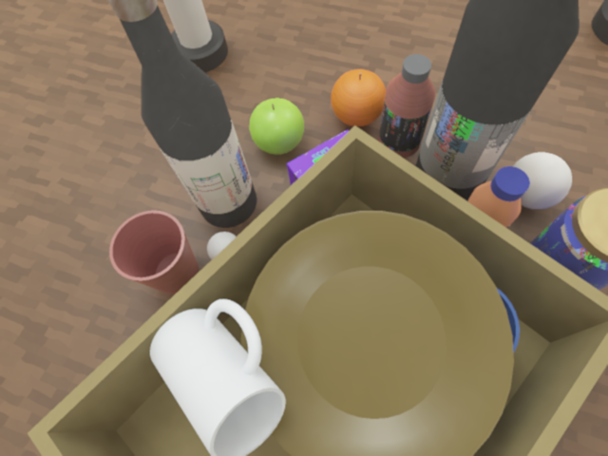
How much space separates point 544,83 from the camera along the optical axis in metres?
0.350

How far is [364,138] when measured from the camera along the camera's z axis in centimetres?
43.2

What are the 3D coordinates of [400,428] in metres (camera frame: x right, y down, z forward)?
(0.081, 0.170, 0.352)

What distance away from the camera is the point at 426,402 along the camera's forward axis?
0.355 metres

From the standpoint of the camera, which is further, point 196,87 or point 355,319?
point 355,319

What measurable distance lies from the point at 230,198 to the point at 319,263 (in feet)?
0.456

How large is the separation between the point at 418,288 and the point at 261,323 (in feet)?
0.490

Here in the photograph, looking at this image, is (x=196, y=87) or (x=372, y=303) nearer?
(x=196, y=87)

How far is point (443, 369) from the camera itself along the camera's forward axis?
1.180 feet

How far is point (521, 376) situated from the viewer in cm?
43.4

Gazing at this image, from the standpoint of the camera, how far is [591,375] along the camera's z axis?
1.061ft

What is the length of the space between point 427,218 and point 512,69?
167 mm

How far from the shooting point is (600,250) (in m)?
0.366

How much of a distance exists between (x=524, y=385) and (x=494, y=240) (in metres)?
0.156

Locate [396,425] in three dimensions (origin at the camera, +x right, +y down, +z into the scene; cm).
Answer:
(7.9, 16.7, 35.4)

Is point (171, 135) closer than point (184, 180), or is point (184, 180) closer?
point (171, 135)

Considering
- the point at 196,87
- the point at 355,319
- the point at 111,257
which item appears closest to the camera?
the point at 196,87

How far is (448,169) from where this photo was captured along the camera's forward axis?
1.526 ft

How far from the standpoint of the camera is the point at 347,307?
39.2 cm

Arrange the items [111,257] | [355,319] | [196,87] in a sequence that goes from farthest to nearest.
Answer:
[111,257], [355,319], [196,87]

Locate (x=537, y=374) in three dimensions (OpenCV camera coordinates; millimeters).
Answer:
(229, 144, 409)

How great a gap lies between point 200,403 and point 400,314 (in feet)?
0.609

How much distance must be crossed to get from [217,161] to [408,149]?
262 millimetres
